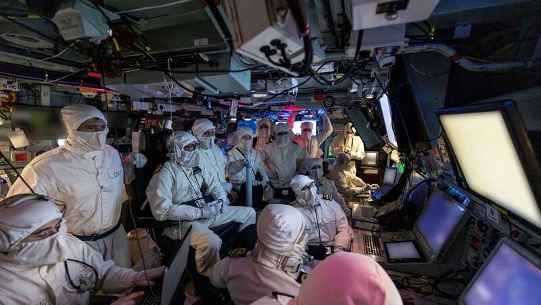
The person seated at console at (x=321, y=219) appears at a camera distance of 5.9 feet.
The depth of the white coverall at (x=83, y=185) is 4.7 feet.
The distance between the camera and the computer monitor at (x=438, y=223) comes out to 4.5 feet.
